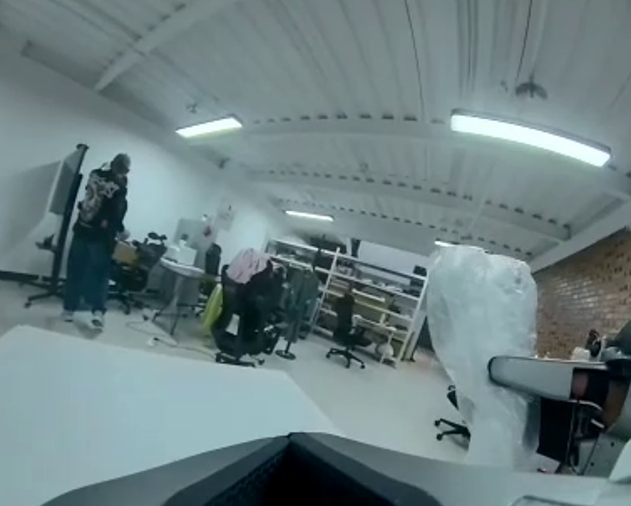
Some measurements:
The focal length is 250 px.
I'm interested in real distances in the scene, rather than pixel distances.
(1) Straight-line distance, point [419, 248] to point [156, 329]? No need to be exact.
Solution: 4.6 meters
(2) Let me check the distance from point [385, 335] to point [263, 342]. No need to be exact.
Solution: 3.2 meters
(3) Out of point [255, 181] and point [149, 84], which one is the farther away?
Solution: point [255, 181]
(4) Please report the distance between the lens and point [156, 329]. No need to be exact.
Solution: 2.4 meters
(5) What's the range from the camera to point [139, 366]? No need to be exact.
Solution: 0.5 meters
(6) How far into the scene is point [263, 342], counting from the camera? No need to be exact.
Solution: 1.9 meters
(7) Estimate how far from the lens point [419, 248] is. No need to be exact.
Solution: 4.9 meters
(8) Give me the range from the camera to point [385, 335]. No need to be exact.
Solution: 4.5 meters
